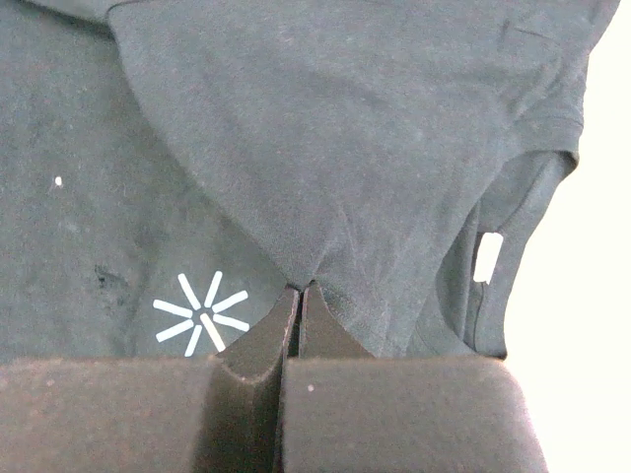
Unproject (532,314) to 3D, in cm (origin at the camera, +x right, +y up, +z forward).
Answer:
(16.3, -5.7, 29.3)

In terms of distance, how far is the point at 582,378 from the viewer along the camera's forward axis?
12.88 inches

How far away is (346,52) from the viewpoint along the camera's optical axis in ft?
0.640

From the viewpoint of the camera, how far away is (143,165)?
7.56 inches

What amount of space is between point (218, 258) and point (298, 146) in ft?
0.232

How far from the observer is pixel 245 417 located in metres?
0.050

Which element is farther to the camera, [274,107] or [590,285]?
[590,285]

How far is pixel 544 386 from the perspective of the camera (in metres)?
0.315

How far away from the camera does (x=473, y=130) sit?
0.223 meters

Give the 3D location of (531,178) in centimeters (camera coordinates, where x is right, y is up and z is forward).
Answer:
(13.8, 3.9, 24.9)

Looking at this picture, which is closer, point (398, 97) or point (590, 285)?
point (398, 97)

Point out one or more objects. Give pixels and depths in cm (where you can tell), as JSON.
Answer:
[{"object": "white neck label", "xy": [487, 256], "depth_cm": 25.4}, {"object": "shirt", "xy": [306, 281]}, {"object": "starburst", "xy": [204, 316], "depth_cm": 20.4}]

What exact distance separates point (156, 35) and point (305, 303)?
13.7 cm

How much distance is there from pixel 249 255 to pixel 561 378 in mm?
284

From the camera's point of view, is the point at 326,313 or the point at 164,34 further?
the point at 164,34

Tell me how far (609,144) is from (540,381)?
190 mm

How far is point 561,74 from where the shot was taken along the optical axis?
239mm

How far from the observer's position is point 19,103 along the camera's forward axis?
17.3 centimetres
